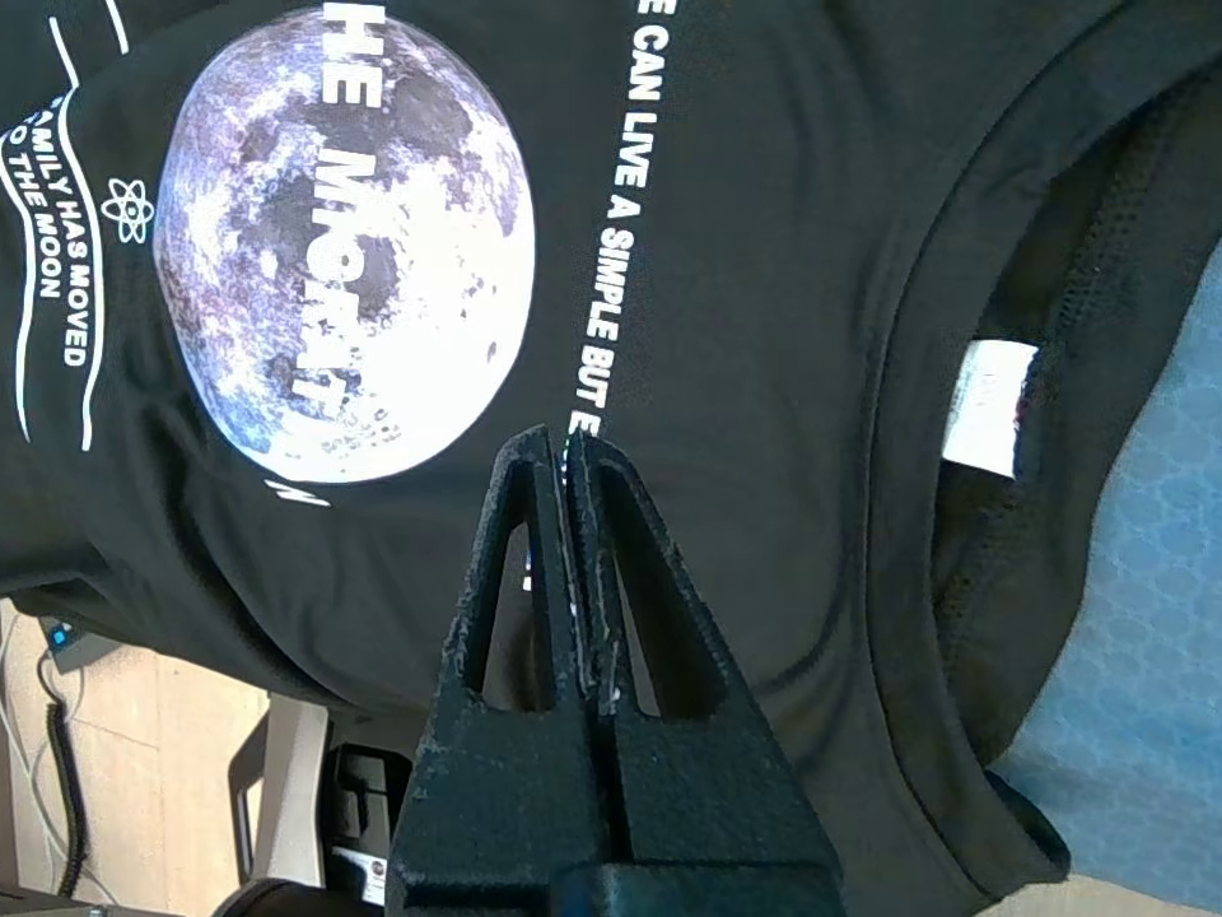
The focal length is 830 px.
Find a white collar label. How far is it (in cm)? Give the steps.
Pixel: (990, 408)
Edge pixels: (977, 468), (1000, 340)
Size in pixels = sqrt((1000 - 977)^2 + (468 - 340)^2) = 130 px
True size: about 2.7 cm
Distance from the camera = focal length * true size / size in pixels = 830 * 2.7 / 130 = 17.2 cm
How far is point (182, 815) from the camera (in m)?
1.246
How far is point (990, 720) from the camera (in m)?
0.185
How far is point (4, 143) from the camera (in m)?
0.290
